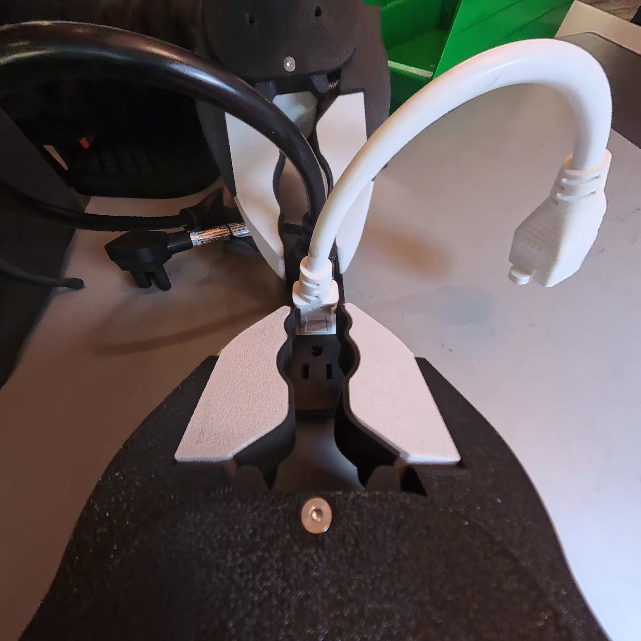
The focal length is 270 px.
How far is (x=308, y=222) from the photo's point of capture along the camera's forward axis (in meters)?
0.134

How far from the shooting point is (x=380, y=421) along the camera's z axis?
0.070 metres

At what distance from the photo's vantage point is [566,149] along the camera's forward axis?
0.267 meters

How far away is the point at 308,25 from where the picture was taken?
4.85 inches

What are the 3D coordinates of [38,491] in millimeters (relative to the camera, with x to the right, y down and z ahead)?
(-161, 98, 154)

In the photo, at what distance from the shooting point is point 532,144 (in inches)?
10.84

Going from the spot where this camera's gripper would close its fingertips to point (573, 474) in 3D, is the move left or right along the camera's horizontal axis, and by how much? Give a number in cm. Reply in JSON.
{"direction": "right", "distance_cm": 12.8}

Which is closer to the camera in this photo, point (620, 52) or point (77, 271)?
point (77, 271)

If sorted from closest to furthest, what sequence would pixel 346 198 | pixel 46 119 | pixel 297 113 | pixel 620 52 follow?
pixel 346 198 → pixel 297 113 → pixel 46 119 → pixel 620 52

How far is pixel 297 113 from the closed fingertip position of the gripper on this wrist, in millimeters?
113

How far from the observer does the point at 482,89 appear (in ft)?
0.217

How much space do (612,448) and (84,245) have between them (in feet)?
1.383

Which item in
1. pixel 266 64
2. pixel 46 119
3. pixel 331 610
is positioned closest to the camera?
pixel 331 610

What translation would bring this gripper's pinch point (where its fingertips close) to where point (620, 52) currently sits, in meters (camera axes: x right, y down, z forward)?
(0.400, -0.349, 0.214)

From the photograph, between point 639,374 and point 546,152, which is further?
point 546,152

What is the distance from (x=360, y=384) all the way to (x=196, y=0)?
0.279 meters

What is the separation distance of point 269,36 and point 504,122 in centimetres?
30.4

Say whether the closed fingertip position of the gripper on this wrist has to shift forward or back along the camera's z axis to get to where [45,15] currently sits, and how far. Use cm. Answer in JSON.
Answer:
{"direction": "forward", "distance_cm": 7.8}

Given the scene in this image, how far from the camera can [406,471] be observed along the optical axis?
0.206ft

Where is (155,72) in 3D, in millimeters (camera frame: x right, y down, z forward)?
(-40, -60, 66)

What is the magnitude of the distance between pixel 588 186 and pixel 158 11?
0.976 feet

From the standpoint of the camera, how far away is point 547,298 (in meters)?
0.186

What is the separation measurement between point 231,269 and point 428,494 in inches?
8.37

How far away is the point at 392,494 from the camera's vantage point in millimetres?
51

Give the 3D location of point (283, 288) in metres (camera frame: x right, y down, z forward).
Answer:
(-0.029, -0.025, 0.212)

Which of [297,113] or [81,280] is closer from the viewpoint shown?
[297,113]

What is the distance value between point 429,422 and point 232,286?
18.6 cm
